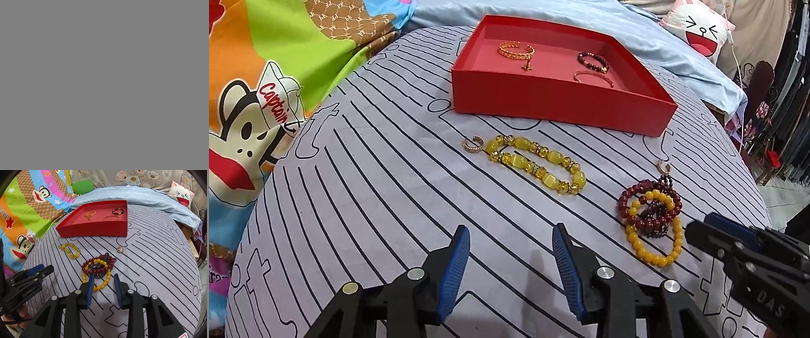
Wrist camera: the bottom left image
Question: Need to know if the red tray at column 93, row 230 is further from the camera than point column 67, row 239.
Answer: nope

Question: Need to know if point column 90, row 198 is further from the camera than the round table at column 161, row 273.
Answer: yep

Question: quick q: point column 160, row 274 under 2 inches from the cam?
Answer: nope

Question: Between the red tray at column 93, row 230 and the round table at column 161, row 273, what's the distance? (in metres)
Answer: 0.205 metres

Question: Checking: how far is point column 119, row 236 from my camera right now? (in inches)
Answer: 8.5 inches

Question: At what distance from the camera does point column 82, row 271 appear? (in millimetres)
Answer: 175 millimetres

